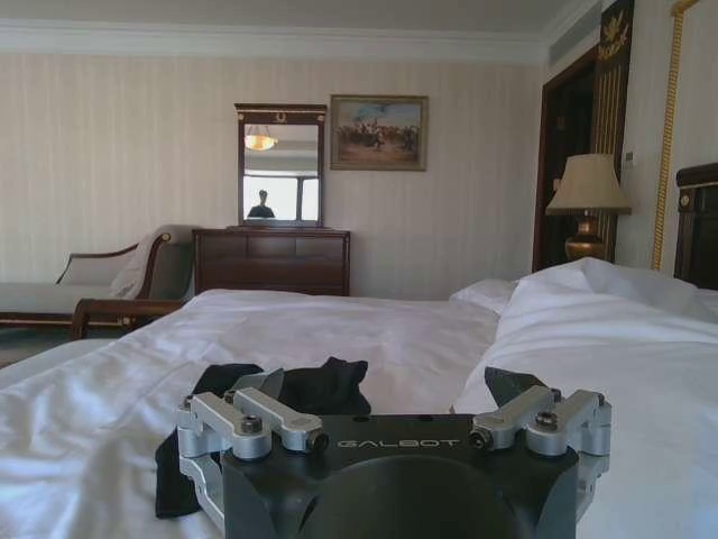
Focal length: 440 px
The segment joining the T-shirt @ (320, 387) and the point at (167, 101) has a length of 3.65 m.
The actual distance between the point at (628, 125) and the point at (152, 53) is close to 3.45 m.
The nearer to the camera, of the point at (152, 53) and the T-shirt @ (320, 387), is the T-shirt @ (320, 387).
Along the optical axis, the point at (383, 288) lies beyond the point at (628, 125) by 1.30 m.
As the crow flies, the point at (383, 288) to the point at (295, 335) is 2.64 m.
